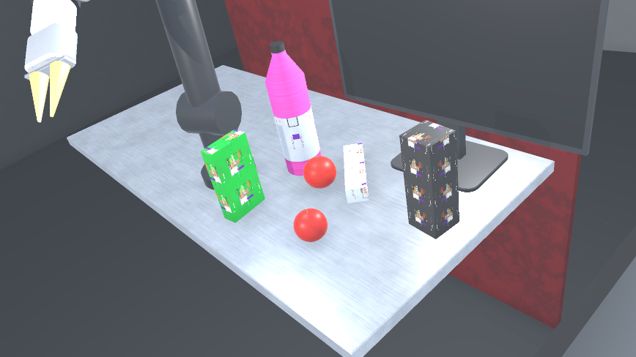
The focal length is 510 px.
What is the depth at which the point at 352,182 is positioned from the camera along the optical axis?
1.08 m

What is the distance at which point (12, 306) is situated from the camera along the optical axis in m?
1.99

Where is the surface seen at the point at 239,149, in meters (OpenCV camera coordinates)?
(-0.164, -0.060, 1.059)

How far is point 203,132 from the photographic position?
1157 mm

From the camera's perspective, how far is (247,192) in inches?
43.59

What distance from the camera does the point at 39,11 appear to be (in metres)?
0.84

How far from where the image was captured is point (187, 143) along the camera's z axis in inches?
57.62

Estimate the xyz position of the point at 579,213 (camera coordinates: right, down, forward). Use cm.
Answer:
(94.8, 12.9, 183.9)

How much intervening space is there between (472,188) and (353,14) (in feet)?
1.49

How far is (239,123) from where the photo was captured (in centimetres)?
118.7

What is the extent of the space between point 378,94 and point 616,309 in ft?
2.36

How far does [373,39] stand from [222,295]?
1123mm

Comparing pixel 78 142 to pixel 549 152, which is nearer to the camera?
pixel 549 152

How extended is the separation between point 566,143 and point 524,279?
666 millimetres

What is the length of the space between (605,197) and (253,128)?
1.34 meters

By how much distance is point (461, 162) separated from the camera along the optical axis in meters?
1.12

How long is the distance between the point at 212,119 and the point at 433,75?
479 millimetres

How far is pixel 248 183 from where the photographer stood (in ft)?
3.62

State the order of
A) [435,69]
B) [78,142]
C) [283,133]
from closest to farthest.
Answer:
[435,69] < [283,133] < [78,142]

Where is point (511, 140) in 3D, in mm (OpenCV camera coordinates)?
(477, -93, 1247)

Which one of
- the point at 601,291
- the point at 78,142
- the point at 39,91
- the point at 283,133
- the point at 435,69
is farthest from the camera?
the point at 78,142

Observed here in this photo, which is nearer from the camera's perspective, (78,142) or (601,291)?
(601,291)
